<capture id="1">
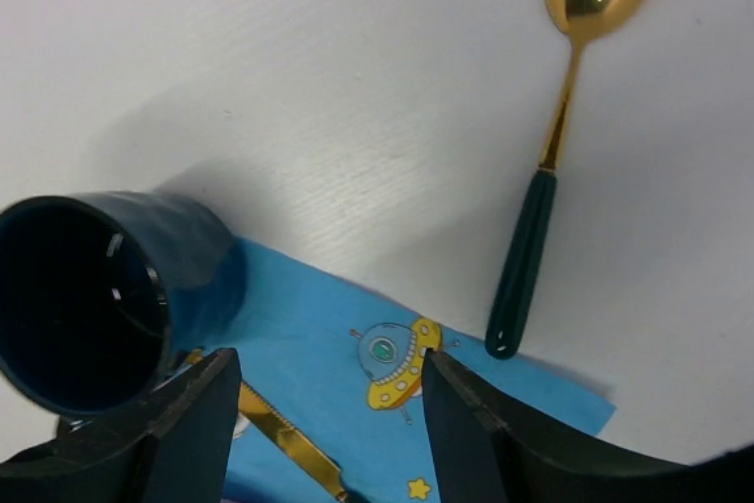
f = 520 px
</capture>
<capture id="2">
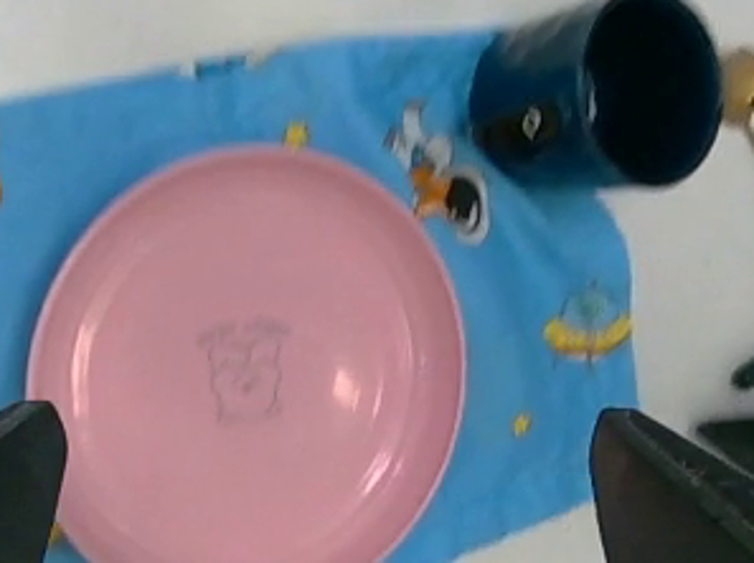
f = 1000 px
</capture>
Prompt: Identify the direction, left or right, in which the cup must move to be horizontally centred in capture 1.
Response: right

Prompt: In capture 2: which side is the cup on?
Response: right

